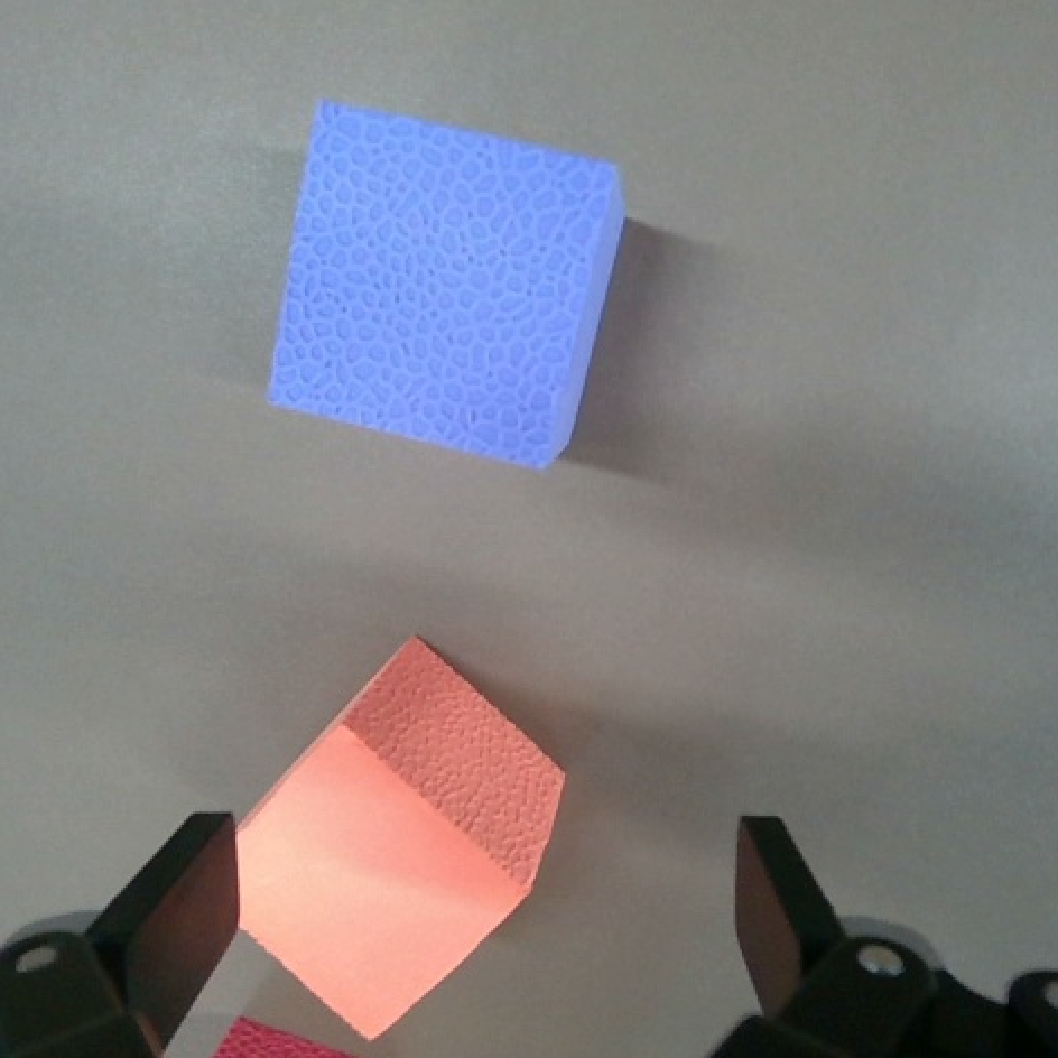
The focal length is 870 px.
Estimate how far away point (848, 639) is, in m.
0.234
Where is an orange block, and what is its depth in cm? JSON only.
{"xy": [404, 852], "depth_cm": 19.6}
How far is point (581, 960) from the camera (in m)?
0.263
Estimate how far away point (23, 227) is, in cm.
23.6
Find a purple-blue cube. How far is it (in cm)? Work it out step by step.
Pixel: (447, 285)
Opposite edges: (406, 436), (477, 133)
Apparent size = √((477 - 406)² + (436 - 133)²) = 311 px
Actual size ≈ 5.9 cm
Distance from the camera = focal length × actual size / apparent size = 870 × 5.9 / 311 = 16.5 cm
